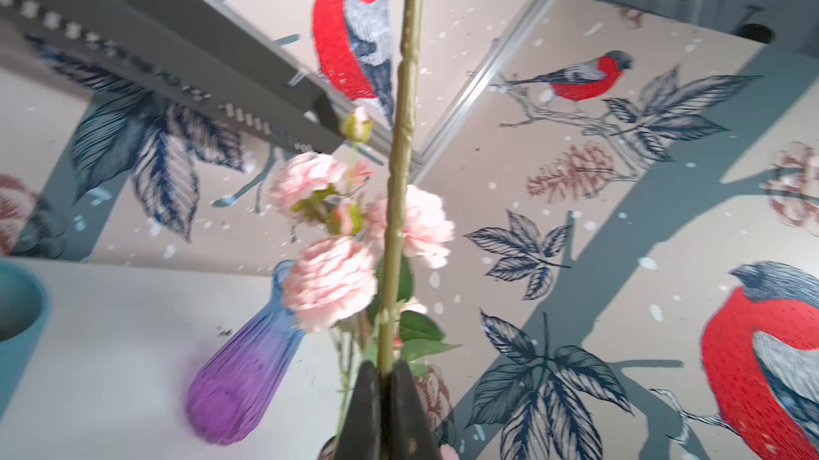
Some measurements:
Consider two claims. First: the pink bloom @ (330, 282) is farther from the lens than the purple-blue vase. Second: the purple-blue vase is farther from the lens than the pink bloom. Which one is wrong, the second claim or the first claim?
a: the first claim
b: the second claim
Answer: a: the first claim
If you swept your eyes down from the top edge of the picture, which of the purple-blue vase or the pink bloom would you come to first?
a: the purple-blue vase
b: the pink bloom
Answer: b: the pink bloom
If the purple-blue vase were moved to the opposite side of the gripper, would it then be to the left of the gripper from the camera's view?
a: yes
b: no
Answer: b: no
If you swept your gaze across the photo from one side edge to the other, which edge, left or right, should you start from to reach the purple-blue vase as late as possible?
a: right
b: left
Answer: a: right
